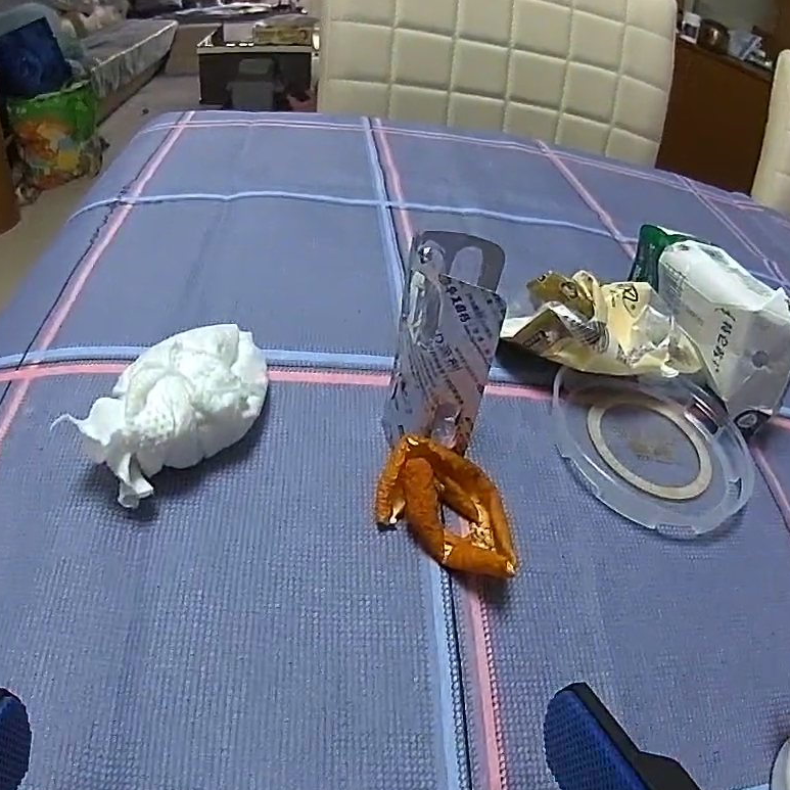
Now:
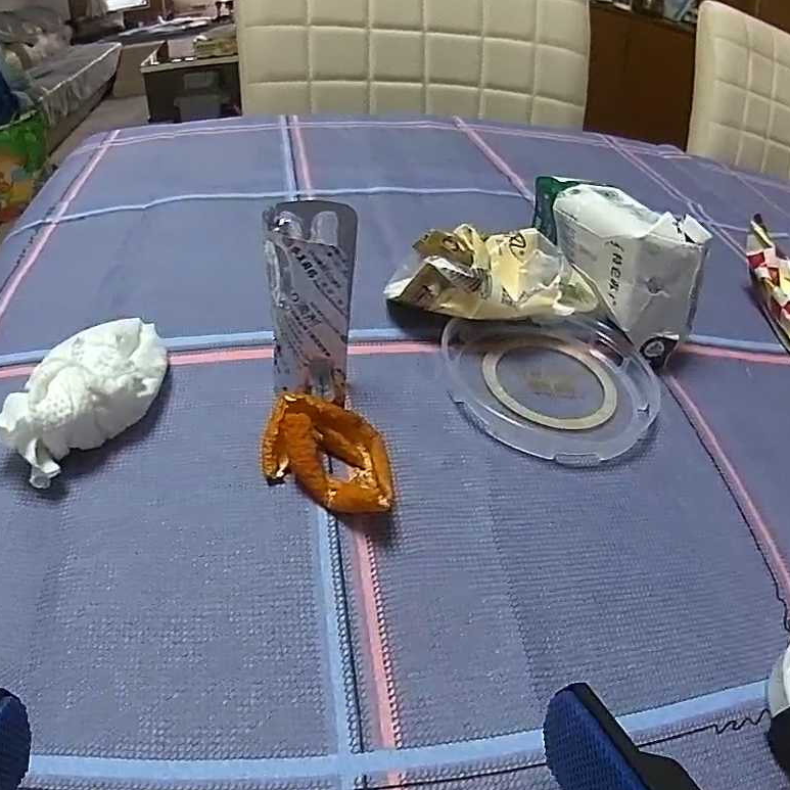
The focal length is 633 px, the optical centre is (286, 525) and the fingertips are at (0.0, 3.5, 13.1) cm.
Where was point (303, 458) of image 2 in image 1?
[424, 509]
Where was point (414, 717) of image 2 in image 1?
out of view
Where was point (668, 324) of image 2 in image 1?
[765, 398]
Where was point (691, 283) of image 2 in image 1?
out of view
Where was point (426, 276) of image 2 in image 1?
[545, 321]
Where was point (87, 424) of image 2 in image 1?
[188, 444]
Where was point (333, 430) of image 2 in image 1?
[452, 480]
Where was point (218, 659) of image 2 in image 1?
[325, 720]
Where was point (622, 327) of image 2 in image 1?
[721, 395]
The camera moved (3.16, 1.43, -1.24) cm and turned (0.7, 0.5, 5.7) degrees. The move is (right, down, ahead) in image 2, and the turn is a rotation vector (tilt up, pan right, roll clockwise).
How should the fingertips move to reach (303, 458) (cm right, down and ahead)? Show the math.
Same point in image 1: (424, 509)
Lens distortion: small
With the camera's turn undone = (424, 509) rotated by (-0.7, -0.5, -5.7) degrees = (416, 503)
Disparity in x = 416 - 303 = 113 px
Pixels from centre = 416 - 286 = 130 px
Depth = (focal length * move right - pixels from centre * move ahead) / disparity = (633 * 3.16 - 130 * (-1.24)) / 113 = (2000.28 - (-161.2)) / 113 = 2161.48 / 113 = 19.1 cm
Right of the camera = (x - centre x) * depth / focal length = (303 - 286) * 19.1 / 633 = 0.5 cm
Down from the camera = (y - centre y) * depth / focal length = (458 - 525) * 19.1 / 633 = -2.0 cm
Offset = (right, down, depth) - fingertips = (0.5, -2.0, 19.1) - (0.0, 3.5, 13.1) = (0.5, -5.5, 6.0) cm
Between the fingers? no
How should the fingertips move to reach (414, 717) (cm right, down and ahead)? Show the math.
Same point in image 1: out of view, so can't triangulate
Estimated depth ≈ 15.0 cm
Right of the camera ≈ 3.2 cm
Down from the camera ≈ 4.8 cm
Offset = (right, down, depth) - fingertips = (3.2, 4.8, 15.0) - (0.0, 3.5, 13.1) = (3.2, 1.3, 1.9) cm
Between the fingers? maybe
